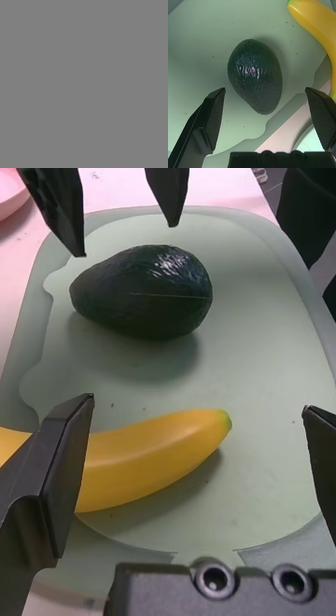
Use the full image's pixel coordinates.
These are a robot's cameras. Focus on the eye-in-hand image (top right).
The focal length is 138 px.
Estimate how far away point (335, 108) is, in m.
0.090
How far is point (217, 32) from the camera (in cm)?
16.4
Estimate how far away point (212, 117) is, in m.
0.093
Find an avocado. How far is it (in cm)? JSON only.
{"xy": [255, 80], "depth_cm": 14.1}
